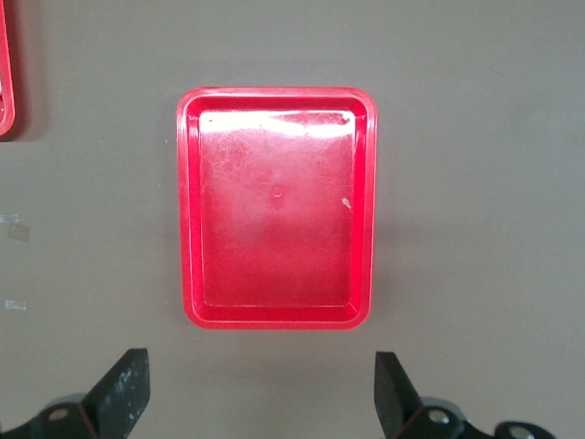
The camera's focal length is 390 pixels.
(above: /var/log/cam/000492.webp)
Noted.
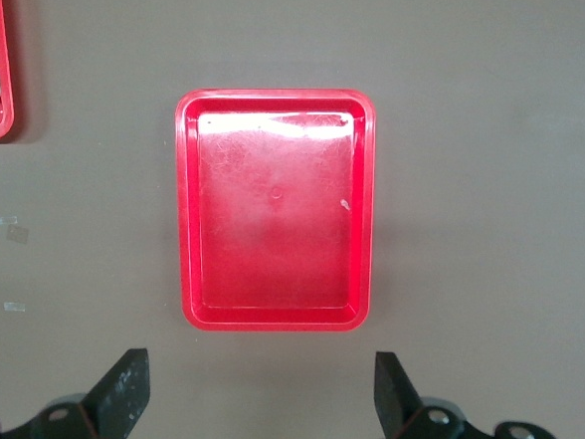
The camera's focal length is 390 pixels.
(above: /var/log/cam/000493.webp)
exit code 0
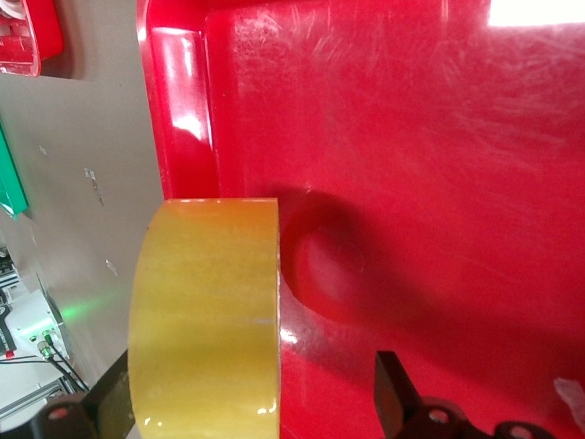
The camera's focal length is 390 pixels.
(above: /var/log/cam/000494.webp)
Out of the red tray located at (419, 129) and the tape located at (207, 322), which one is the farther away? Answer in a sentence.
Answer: It's the red tray.
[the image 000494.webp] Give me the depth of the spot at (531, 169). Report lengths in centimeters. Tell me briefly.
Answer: Depth: 12.0 cm.
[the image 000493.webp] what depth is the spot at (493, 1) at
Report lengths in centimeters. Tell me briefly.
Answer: 51.3 cm from the camera.
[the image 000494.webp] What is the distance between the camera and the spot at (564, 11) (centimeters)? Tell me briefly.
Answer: Roughly 10.3 cm from the viewpoint.
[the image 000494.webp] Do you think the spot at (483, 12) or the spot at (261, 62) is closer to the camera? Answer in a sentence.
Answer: It looks like the spot at (483, 12) is nearer.
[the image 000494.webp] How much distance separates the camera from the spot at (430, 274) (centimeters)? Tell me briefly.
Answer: 15.8 cm or so.
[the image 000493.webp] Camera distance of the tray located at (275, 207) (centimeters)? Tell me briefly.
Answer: Close to 55.1 cm.
